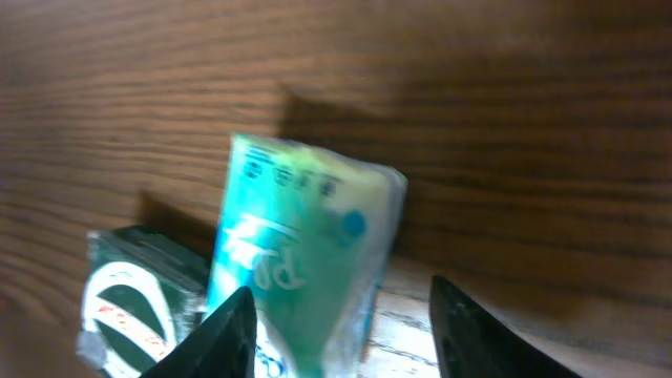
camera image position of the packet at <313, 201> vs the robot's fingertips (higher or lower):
higher
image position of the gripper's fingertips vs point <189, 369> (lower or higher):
higher
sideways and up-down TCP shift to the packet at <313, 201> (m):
left: 0.005 and up: 0.031
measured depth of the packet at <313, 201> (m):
0.089
